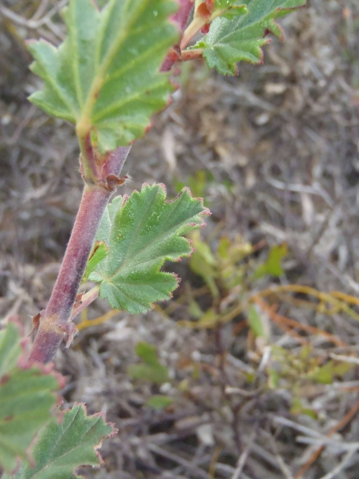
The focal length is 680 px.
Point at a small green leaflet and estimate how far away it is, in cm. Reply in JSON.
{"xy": [144, 246], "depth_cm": 15.4}
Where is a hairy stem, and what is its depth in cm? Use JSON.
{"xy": [73, 267], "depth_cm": 13.0}
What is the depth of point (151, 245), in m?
0.15
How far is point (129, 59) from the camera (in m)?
0.12
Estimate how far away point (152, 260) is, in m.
0.15
